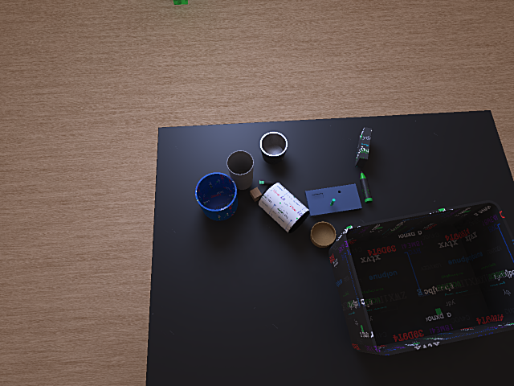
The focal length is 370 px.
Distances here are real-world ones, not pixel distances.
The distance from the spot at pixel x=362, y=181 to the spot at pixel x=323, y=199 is 114 millimetres.
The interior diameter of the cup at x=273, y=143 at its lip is 64 millimetres.
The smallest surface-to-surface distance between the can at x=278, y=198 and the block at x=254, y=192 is 10 millimetres.
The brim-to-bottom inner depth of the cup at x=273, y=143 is 53 millimetres.
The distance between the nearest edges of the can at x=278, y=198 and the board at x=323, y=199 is 10 millimetres.
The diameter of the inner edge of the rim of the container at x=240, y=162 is 61 millimetres.
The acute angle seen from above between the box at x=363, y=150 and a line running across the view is 77°.
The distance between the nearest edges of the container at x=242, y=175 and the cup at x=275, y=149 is 46 millimetres.
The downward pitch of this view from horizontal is 69°.
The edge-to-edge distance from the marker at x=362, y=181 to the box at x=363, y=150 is 14 millimetres.
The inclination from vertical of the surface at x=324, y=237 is 90°.
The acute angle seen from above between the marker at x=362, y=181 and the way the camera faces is 5°.
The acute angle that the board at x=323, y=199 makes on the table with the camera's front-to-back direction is 83°.
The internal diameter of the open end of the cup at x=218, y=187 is 91 millimetres.
